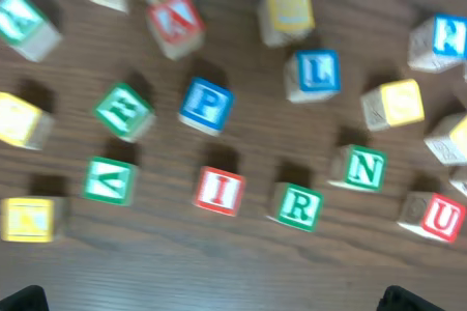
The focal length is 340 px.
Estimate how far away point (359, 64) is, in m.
0.282
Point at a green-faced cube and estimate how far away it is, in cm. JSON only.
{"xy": [123, 110], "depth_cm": 23.8}
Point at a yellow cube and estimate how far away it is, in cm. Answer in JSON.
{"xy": [13, 120], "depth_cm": 23.1}
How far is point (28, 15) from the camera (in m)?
0.230
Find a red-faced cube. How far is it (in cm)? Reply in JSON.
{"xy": [221, 188], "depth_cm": 24.4}
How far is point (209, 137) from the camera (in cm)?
27.2
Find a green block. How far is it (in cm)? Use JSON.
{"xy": [296, 201], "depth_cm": 25.0}
